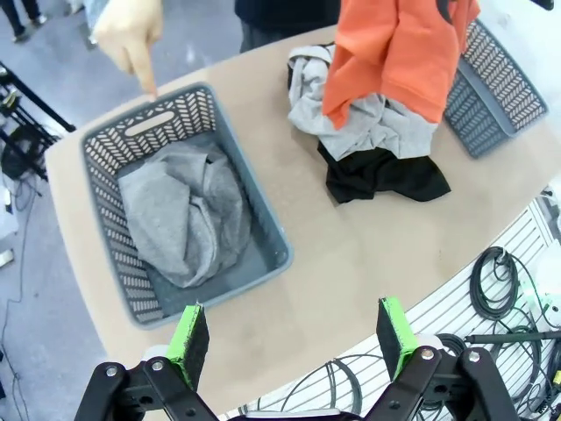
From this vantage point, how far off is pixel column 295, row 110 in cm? Roughly 53.8 cm.
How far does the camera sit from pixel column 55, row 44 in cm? Roughly 168.7 cm.
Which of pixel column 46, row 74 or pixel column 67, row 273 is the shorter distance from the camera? Pixel column 67, row 273.
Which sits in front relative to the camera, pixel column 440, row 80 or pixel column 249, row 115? Pixel column 440, row 80.
